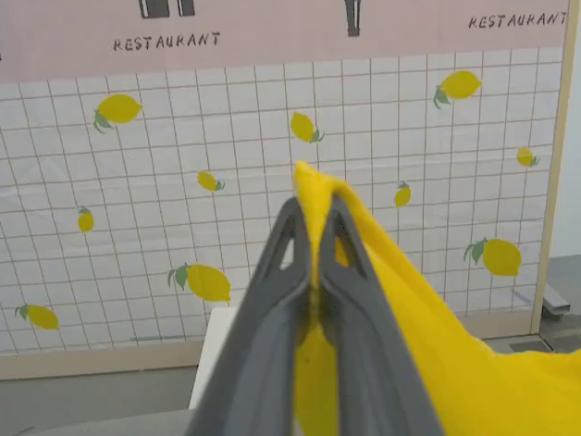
3D dist the patterned panel located at <227, 140> to pixel <143, 6> ... 252 millimetres.
3D dist pixel <479, 118> to pixel <479, 0> ... 201 millimetres.
3D dist pixel <30, 253> to pixel <103, 6> ... 476 millimetres.
3D dist pixel <456, 167> to pixel <140, 172> ... 576 millimetres.
pixel <140, 172> distance from lens ... 805 millimetres.
range to the patterned panel located at <227, 140> ... 790 millimetres.
